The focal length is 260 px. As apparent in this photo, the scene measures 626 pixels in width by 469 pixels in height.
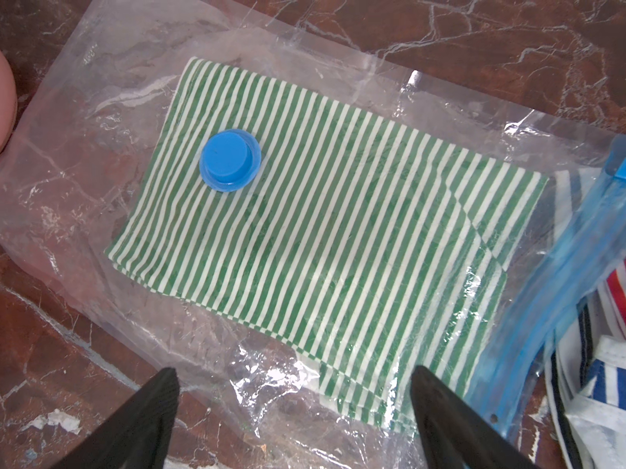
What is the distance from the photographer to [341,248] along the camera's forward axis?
21.1 centimetres

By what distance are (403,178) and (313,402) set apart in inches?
6.94

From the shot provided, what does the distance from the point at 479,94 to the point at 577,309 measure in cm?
16.2

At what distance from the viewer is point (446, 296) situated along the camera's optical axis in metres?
0.198

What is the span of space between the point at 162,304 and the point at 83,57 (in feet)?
0.834

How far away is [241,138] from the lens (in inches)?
8.34

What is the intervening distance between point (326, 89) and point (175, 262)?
0.629 ft

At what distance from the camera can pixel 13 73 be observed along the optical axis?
0.826ft

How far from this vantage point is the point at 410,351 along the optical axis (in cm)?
19.7

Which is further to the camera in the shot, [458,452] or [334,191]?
[334,191]

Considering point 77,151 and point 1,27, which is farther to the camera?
point 1,27

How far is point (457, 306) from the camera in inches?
7.68

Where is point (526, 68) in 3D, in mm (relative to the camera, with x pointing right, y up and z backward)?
(172, 126, -227)

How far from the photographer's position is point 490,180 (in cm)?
20.9

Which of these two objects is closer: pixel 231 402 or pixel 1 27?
pixel 231 402

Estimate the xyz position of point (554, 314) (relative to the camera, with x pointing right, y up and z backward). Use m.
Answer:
(0.161, -0.050, -0.191)

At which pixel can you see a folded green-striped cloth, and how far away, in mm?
(323, 243), 212 mm

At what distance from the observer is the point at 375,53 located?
0.234 m
